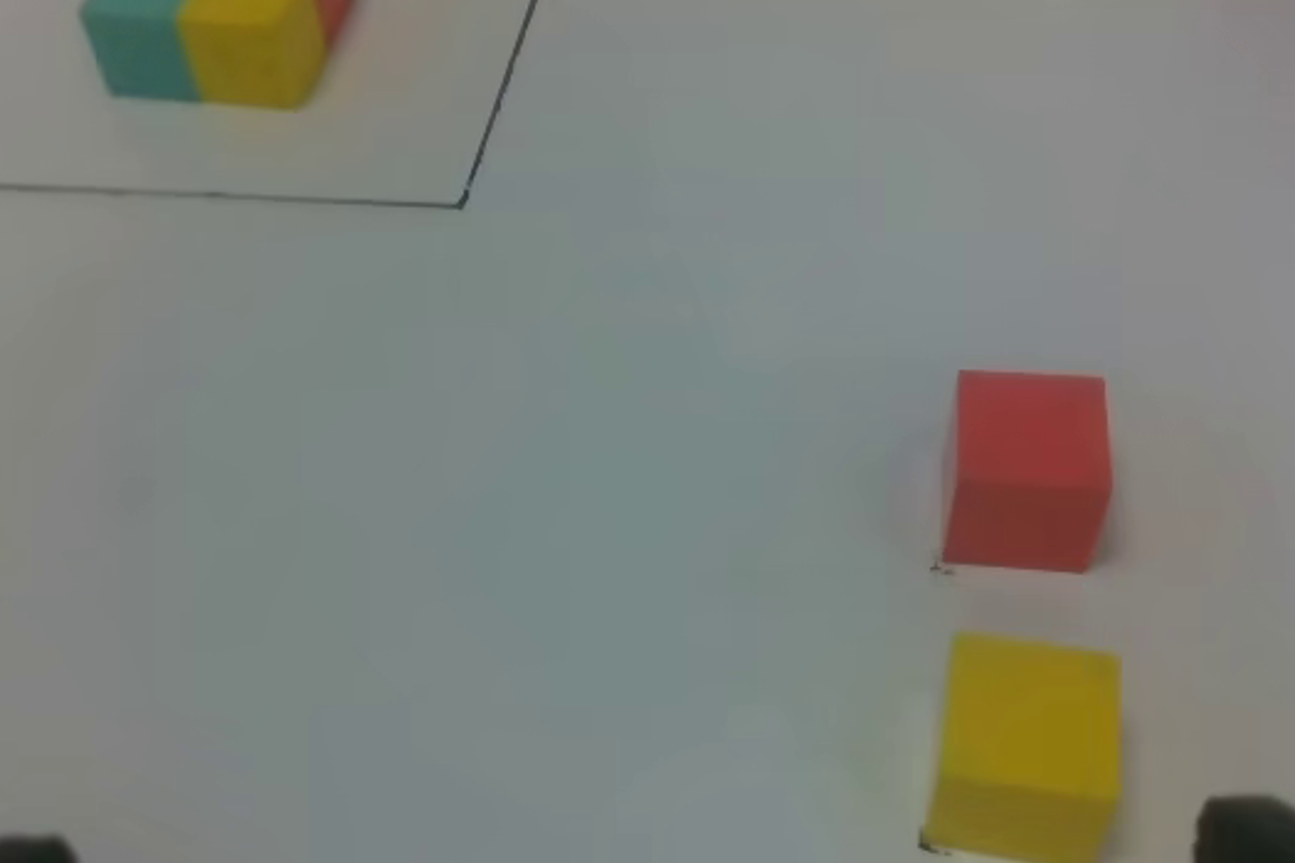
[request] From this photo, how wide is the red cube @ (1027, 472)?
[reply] Around 4.1 centimetres, I'd say.
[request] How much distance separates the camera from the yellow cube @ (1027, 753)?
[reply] Maybe 35.4 centimetres.
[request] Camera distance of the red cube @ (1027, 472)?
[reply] The depth is 40.5 centimetres.
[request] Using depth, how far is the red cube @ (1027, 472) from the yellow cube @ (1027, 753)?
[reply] Looks like 8.6 centimetres.
